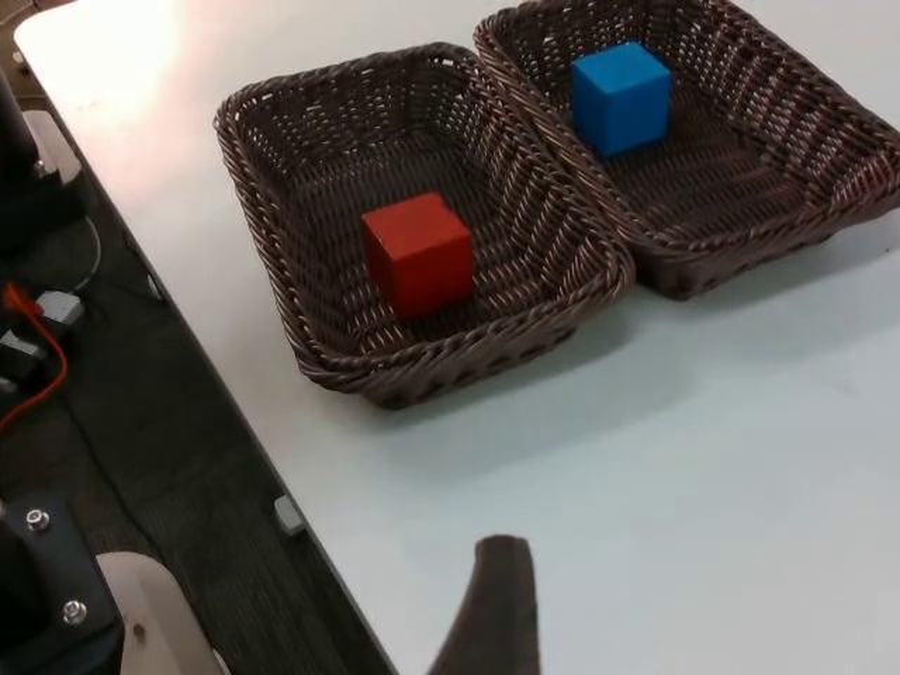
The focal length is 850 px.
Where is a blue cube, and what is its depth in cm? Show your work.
Pixel: (620, 83)
Edges: (572, 114), (671, 83)
Size in pixels = sqrt((671 - 572)^2 + (114 - 83)^2) = 104 px
Physical size ≈ 7.2 cm
Depth = focal length * physical size / size in pixels = 850 * 7.2 / 104 = 58.8 cm
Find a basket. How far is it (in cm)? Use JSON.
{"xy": [332, 144], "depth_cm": 63.2}
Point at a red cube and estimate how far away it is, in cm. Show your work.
Pixel: (416, 239)
Edges: (402, 201), (438, 309)
Size in pixels = sqrt((438 - 402)^2 + (309 - 201)^2) = 114 px
Physical size ≈ 6.9 cm
Depth = focal length * physical size / size in pixels = 850 * 6.9 / 114 = 51.4 cm
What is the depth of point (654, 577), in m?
0.41
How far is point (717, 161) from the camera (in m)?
0.60
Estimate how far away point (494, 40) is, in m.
0.61
